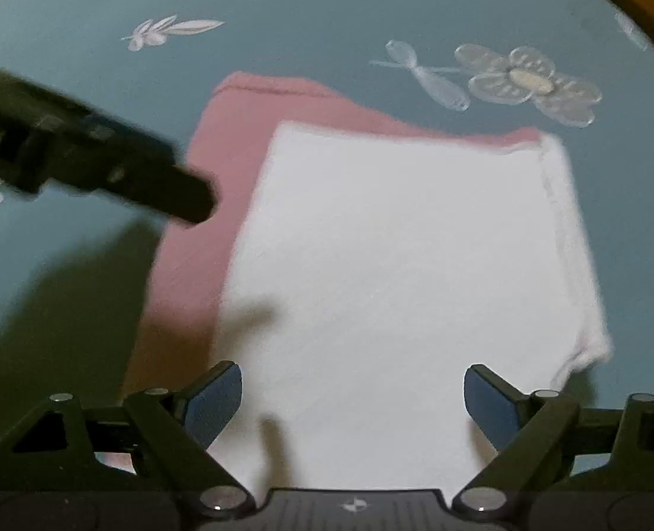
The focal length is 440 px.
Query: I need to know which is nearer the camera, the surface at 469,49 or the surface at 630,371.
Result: the surface at 630,371
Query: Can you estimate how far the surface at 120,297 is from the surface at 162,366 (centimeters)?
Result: 6.3 centimetres
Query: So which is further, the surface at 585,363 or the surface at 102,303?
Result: the surface at 102,303
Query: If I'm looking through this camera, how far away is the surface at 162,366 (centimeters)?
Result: 20.2 centimetres
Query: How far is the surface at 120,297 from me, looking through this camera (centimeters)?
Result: 23.9 centimetres
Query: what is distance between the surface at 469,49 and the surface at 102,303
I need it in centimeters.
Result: 42.4 centimetres
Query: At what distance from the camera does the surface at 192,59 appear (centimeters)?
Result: 38.6 centimetres
